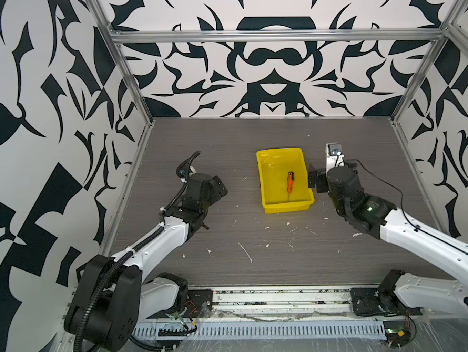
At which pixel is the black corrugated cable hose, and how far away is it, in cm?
(160, 224), 57.9 cm
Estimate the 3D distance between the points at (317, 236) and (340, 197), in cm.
32.8
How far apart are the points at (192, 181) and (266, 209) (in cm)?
33.2
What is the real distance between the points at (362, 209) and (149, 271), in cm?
45.7
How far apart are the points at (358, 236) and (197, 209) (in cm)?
55.3
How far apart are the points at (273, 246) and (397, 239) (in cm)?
43.5
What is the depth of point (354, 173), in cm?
58.0
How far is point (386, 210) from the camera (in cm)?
56.2
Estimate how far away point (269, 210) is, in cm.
91.8
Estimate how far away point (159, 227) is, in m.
0.563
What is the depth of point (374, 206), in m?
0.578
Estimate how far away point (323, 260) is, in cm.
83.6
